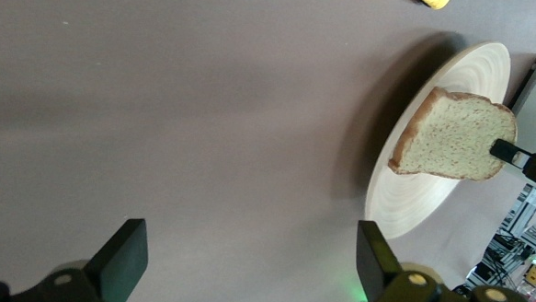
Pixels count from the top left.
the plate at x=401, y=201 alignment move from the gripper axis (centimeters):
right by 19.8 and down by 11.0
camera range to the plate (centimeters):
52.5
